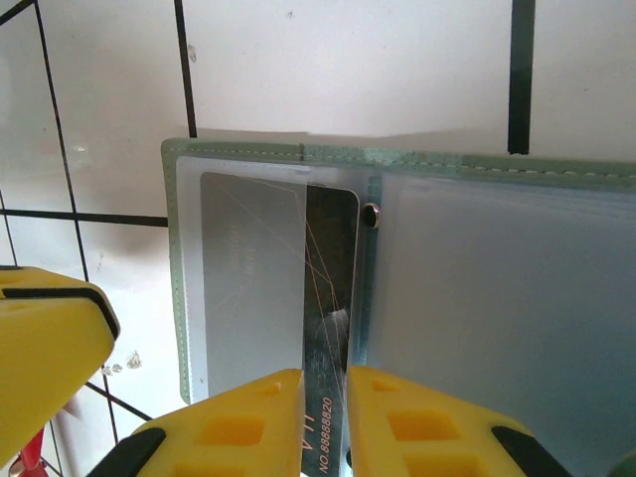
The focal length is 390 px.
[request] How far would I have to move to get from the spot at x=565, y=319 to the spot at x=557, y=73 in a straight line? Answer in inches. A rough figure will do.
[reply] 2 inches.
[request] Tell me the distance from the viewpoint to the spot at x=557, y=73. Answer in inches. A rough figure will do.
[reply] 3 inches.
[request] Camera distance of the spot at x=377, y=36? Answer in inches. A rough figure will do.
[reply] 4 inches.
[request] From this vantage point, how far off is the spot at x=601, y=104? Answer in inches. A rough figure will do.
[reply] 3 inches.
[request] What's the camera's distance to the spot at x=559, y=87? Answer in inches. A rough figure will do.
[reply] 3 inches.
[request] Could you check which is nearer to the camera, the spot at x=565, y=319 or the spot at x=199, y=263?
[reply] The spot at x=565, y=319.
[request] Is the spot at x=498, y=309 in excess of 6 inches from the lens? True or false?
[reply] False.
